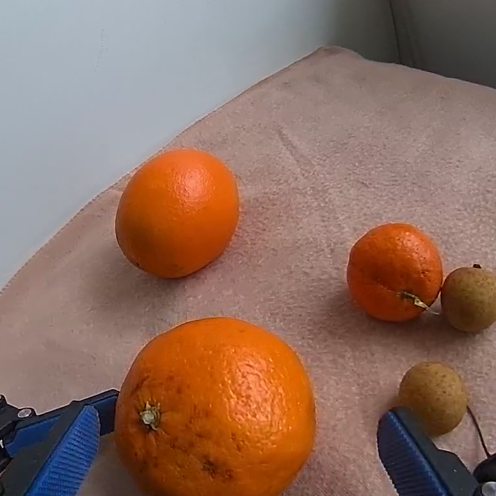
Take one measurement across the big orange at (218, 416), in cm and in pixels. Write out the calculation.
Physical size ≈ 6.7 cm
Opposite edges: (124, 380), (312, 452)
Size in pixels = √((312 − 124)² + (452 − 380)²) = 201 px
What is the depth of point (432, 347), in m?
0.15
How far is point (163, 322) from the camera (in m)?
0.20
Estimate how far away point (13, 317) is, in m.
0.25
